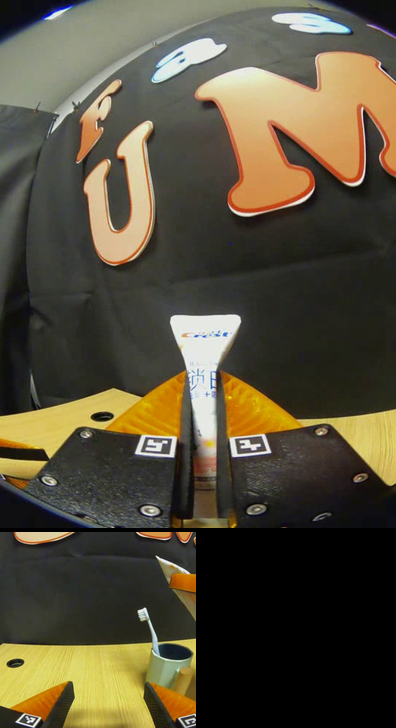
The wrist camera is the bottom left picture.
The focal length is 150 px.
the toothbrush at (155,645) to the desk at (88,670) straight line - 0.203 metres
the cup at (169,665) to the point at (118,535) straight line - 0.411 metres
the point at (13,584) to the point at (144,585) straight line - 0.439 metres
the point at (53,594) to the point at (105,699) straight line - 0.369 metres
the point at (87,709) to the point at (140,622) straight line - 0.354 metres
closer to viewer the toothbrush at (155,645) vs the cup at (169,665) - The cup
